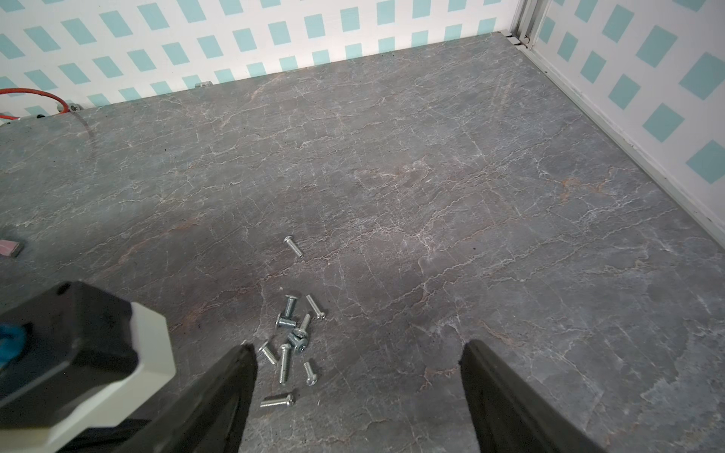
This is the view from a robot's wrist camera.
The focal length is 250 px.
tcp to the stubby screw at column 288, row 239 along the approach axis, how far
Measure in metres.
~0.144 metres
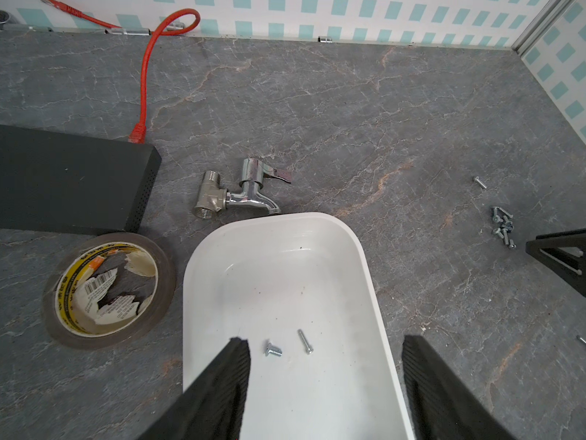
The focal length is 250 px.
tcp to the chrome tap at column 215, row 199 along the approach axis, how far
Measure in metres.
~0.194 metres
